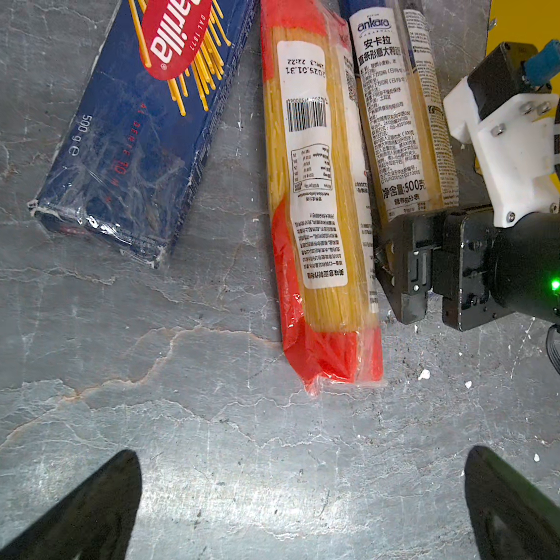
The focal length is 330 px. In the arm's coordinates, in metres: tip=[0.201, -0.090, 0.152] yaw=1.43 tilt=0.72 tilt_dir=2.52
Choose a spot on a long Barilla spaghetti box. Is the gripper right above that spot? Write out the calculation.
Long Barilla spaghetti box: pixel (121, 184)
Going straight down, the gripper lands at: (221, 396)
Offset right in the image ≈ -0.064 m
Offset up in the image ≈ 0.114 m
Image right, in the arm's axes = (cos(yaw), sin(yaw)) = (cos(1.43), sin(1.43)) = (0.140, 0.990)
Image up, in the arm's axes = (-sin(yaw), cos(yaw)) = (-0.990, 0.140)
Move = offset right * image right + offset up * image up = -0.064 * (0.140, 0.990) + 0.114 * (-0.990, 0.140) = (-0.122, -0.047) m
Goal = tip + move = (0.201, -0.090) + (-0.122, -0.047) = (0.079, -0.137) m
Length of the move = sqrt((-0.122)^2 + (-0.047)^2) = 0.131 m
Lined up (within 0.02 m)? 0.131 >= 0.02, so no
